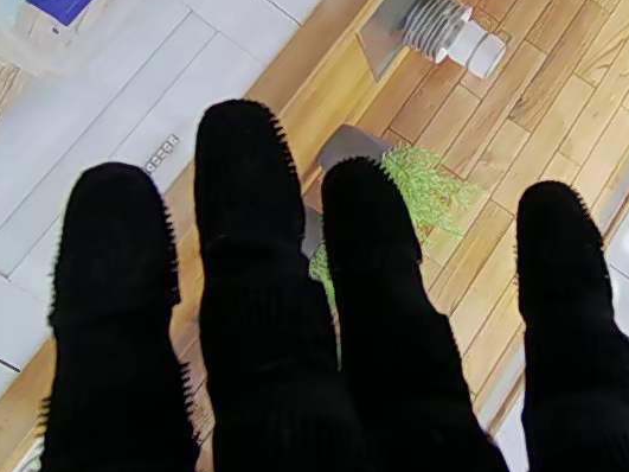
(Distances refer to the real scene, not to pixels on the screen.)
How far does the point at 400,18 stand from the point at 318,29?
77 mm

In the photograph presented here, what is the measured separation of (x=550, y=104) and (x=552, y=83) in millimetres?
21

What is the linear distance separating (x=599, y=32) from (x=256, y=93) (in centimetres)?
33.1

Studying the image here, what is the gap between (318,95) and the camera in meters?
0.565

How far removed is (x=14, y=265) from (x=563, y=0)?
0.525 meters

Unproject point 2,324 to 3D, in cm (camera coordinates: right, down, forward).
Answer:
(-22.5, 6.2, 53.4)

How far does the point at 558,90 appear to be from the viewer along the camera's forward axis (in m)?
0.570

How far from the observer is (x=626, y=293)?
55.3 centimetres

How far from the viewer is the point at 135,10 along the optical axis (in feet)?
1.781

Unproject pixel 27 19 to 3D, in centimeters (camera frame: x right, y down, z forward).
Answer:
(-13.1, -10.2, 31.9)

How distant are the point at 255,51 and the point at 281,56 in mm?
22

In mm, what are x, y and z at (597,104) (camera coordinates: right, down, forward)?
(267, -123, 568)

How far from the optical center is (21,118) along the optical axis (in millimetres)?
527

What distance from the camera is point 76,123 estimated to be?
0.538m

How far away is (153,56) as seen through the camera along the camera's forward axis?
0.547 m

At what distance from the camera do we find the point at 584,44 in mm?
575

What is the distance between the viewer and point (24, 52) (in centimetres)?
26.7

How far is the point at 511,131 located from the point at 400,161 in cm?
10.7
